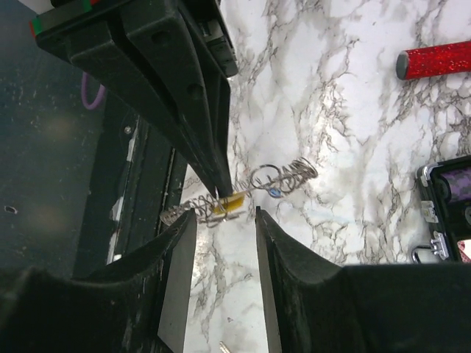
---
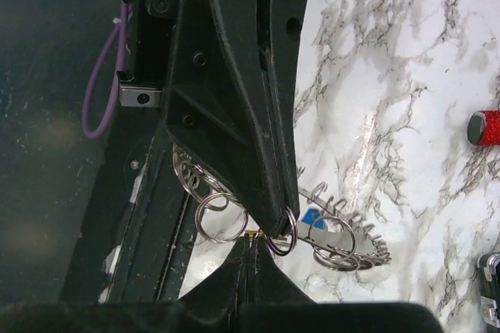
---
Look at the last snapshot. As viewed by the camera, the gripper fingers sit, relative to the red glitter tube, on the left.
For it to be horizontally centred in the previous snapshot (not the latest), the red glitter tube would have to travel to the left.
